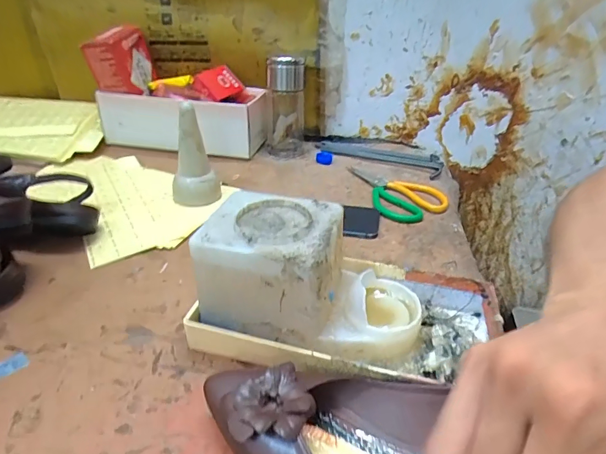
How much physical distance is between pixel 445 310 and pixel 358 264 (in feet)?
0.34

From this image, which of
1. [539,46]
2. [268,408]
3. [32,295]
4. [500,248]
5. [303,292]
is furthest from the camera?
[500,248]

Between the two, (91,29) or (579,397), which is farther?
(91,29)

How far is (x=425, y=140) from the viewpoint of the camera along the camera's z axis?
81.6cm

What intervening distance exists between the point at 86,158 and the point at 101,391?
0.50m

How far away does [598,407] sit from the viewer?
0.14 meters

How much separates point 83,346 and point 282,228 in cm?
22.1

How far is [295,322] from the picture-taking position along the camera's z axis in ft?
1.14

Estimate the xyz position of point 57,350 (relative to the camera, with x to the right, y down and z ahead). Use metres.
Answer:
(-0.229, 0.115, 0.385)

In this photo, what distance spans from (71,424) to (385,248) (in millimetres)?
376

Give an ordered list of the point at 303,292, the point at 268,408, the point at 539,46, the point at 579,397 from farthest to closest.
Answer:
the point at 539,46 → the point at 303,292 → the point at 268,408 → the point at 579,397

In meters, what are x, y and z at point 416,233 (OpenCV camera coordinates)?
(0.156, 0.009, 0.557)

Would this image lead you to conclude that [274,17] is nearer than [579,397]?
No

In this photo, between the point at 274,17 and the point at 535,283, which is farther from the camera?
the point at 535,283

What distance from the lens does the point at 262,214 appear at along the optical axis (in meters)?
0.38

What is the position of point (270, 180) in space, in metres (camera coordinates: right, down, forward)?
(-0.054, -0.079, 0.689)

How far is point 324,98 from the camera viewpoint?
78.7 centimetres

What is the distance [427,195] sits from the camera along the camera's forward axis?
0.64 metres

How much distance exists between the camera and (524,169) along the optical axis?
81.6cm

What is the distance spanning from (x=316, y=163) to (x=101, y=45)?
0.39m

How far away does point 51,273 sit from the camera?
1.581 feet

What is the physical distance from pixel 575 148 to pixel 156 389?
838 millimetres

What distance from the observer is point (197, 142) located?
573 mm
